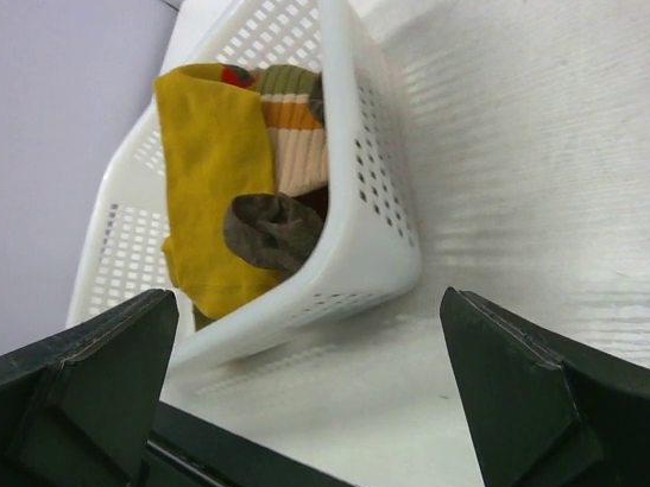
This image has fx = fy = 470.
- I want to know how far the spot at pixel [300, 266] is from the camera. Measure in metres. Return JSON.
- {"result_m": 0.26}
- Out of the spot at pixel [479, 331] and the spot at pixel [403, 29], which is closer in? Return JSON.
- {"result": "spot at pixel [479, 331]"}
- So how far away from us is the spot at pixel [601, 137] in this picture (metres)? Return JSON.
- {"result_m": 0.22}
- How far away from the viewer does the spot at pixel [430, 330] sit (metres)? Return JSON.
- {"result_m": 0.26}
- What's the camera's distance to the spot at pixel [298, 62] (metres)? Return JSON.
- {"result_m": 0.37}
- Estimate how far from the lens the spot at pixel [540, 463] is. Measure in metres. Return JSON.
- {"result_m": 0.09}
